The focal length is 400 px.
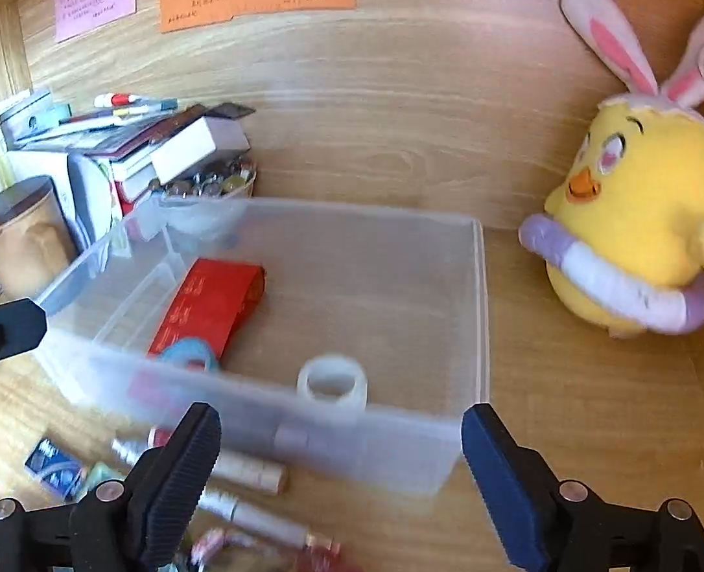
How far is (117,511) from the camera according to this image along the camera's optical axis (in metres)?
0.06

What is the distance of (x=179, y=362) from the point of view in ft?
0.75

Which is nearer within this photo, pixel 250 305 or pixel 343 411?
pixel 343 411

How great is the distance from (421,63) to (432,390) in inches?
10.68

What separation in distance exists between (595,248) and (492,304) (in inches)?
3.92

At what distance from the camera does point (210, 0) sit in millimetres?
303

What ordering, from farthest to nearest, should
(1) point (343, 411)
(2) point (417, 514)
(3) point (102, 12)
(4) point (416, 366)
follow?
(3) point (102, 12) > (4) point (416, 366) > (2) point (417, 514) > (1) point (343, 411)

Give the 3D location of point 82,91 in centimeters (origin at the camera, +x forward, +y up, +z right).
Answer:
(38.6, 26.0, -34.4)

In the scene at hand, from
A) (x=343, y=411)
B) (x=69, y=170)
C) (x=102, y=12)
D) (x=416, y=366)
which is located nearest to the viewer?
(x=343, y=411)

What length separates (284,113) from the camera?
0.37 metres

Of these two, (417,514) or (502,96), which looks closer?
(417,514)

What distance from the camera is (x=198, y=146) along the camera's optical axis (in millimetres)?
329

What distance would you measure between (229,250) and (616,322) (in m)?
0.30

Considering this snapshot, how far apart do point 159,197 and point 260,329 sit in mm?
140

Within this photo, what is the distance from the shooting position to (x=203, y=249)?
31.8 centimetres

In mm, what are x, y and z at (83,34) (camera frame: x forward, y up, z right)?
(336, 317, -323)

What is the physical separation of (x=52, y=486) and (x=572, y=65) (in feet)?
1.62

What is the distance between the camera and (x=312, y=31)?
12.28 inches

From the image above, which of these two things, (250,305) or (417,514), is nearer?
(417,514)

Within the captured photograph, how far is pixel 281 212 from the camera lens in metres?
0.28

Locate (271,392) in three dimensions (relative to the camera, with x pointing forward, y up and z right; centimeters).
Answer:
(15.0, -4.1, -3.1)

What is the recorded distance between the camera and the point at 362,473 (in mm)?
181

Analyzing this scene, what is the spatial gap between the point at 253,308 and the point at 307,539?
0.559 feet
